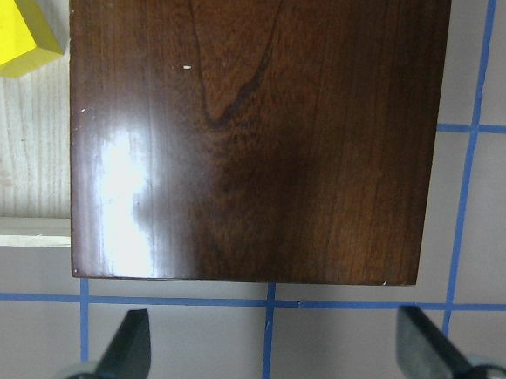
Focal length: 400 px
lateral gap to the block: Left by 7.5 inches.
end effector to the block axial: 6.3 inches.
